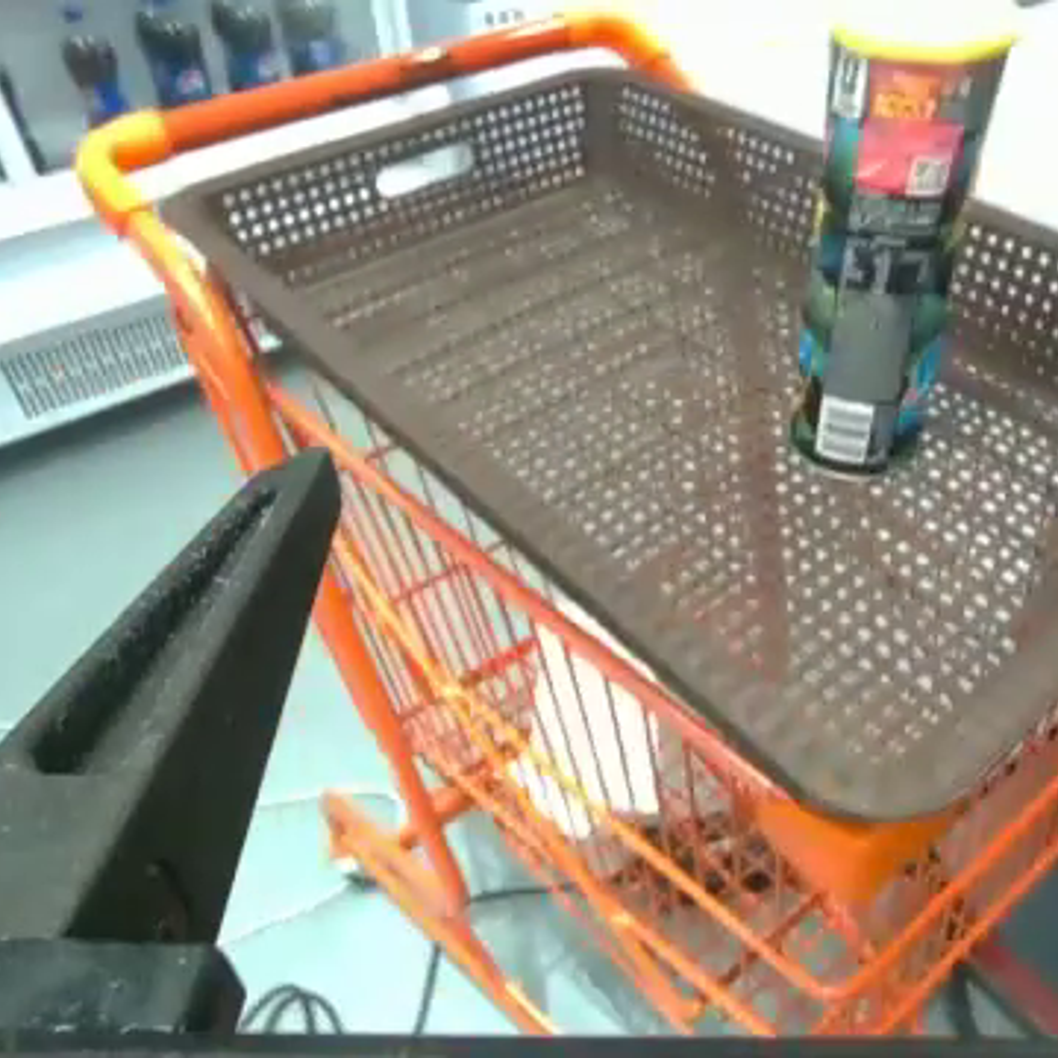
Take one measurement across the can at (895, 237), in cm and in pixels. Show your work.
Real size ≈ 6.0 cm
Edge pixels: (814, 226), (953, 246)
Apparent size = sqrt((953 - 814)^2 + (246 - 226)^2) = 140 px
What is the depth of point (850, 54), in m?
0.36
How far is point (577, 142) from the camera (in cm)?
70.9
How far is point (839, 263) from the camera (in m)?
0.42
